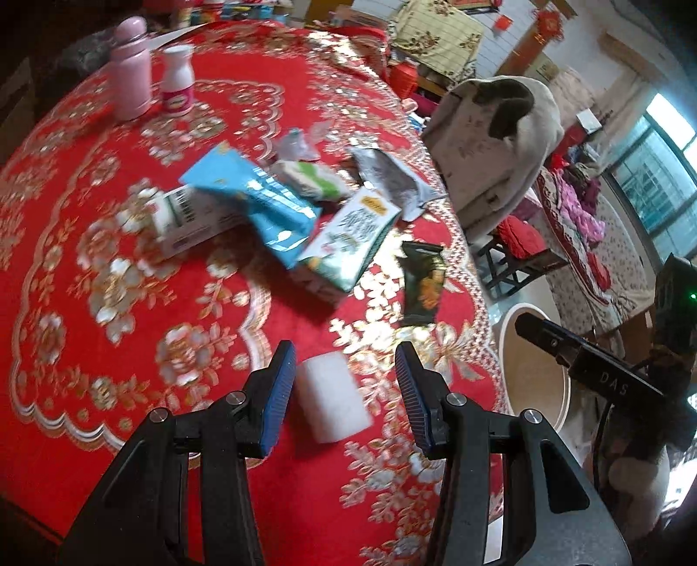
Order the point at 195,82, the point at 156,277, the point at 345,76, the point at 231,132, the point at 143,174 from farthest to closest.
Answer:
the point at 345,76 > the point at 195,82 > the point at 231,132 > the point at 143,174 > the point at 156,277

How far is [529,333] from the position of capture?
0.159 m

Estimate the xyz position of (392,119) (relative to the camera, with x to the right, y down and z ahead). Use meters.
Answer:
(0.096, -0.335, 0.463)

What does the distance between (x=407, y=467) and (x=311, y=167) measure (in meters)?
0.304

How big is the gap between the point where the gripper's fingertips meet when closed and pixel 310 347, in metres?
0.086

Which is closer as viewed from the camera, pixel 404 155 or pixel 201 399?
pixel 201 399

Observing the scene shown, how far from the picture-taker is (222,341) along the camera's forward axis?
18.8cm

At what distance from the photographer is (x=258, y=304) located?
0.211 m

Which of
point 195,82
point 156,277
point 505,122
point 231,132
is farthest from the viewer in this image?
point 505,122

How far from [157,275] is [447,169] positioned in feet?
3.359

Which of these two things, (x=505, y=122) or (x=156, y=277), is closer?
(x=156, y=277)

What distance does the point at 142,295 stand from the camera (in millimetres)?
176

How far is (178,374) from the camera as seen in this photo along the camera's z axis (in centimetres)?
16.4

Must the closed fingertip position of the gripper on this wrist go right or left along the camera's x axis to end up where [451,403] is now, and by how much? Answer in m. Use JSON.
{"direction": "right", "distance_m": 0.034}

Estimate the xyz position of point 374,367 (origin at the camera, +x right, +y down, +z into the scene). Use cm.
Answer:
(2.5, 7.0, 22.1)

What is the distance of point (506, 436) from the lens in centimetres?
6.3

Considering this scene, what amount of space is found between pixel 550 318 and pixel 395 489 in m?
2.233

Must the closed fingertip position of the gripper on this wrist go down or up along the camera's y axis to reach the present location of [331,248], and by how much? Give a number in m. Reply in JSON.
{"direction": "up", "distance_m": 0.064}

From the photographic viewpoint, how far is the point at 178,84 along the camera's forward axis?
235 mm

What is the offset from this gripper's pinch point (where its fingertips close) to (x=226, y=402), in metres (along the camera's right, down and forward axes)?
(-0.037, 0.003, -0.057)

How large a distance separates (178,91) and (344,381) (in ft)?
1.334

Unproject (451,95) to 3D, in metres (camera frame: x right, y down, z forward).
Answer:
(0.431, -0.766, 0.822)

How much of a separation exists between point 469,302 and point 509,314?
162 millimetres

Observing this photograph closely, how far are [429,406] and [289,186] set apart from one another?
21.6cm

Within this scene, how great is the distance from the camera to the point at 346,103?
432 mm

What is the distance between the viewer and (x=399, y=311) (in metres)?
0.256
